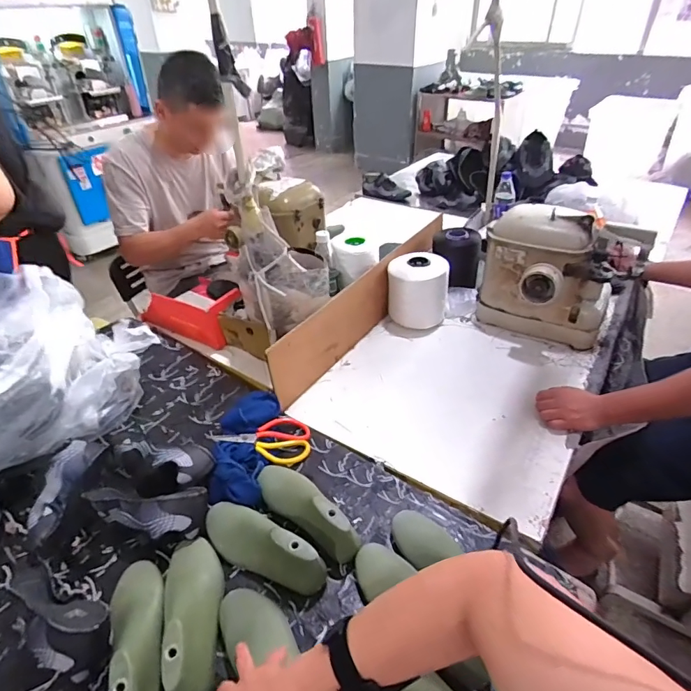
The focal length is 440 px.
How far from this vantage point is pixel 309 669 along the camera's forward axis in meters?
0.391

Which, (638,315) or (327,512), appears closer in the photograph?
(327,512)

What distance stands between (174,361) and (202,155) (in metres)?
0.782

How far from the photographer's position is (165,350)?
3.366 ft

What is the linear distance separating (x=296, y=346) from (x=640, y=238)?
77.5 centimetres

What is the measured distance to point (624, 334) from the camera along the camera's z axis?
1334mm

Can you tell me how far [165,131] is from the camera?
1.276m

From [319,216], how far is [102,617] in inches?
37.84

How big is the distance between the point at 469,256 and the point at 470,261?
18 mm

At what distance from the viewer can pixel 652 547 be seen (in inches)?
57.44

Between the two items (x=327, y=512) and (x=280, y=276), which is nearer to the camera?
(x=327, y=512)

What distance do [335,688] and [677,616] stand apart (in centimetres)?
129.1

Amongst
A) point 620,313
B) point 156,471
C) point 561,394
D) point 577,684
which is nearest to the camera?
point 577,684

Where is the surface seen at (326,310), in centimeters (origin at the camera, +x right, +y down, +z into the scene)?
(-4.2, -7.6, 96.4)

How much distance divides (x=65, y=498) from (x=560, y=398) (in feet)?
2.912

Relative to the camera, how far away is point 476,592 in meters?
0.344

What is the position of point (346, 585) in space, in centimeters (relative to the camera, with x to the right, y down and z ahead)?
(0.2, 34.5, 63.2)

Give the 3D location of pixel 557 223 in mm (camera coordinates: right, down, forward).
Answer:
(465, -268, 965)

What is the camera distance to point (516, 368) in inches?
39.68

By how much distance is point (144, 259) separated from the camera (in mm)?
1354

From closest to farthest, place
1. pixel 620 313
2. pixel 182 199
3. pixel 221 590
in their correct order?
pixel 221 590 → pixel 620 313 → pixel 182 199

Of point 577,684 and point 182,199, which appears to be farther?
point 182,199

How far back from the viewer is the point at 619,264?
101.2 centimetres
